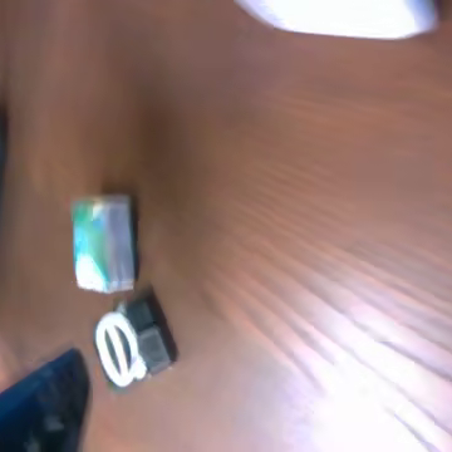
Give me a length estimate for the mint-green packet.
A: 139 mm
B: 77 mm
-> B
open gripper how much for the mint-green packet?
A: 102 mm
B: 48 mm
-> B
What's the depth to the mint-green packet?
A: 162 mm
B: 328 mm
C: 230 mm
D: 114 mm
-> B
